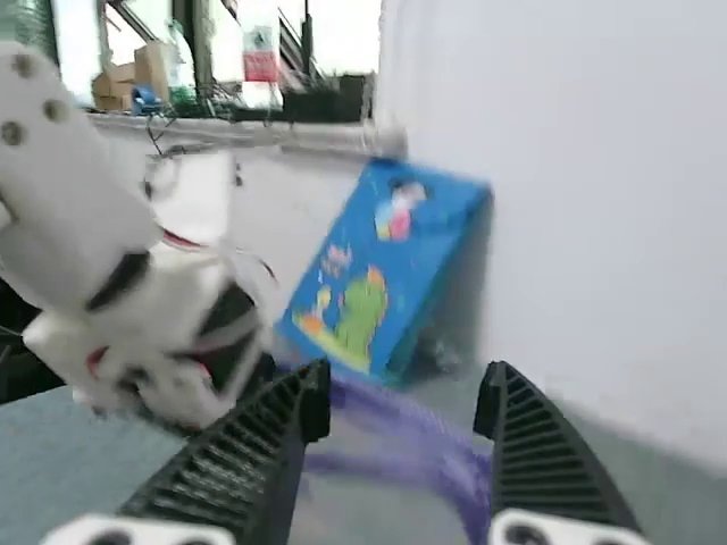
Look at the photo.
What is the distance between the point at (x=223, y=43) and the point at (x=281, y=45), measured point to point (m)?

~0.620 meters

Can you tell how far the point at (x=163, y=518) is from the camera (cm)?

Looks like 7.5 centimeters.

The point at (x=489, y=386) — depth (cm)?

The point at (x=489, y=386) sits about 11.6 centimeters away.

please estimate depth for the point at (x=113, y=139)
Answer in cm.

It's roughly 164.5 centimeters from the lens.

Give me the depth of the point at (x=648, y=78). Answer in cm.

42.4 centimeters, roughly.

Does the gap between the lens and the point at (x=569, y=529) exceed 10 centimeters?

No

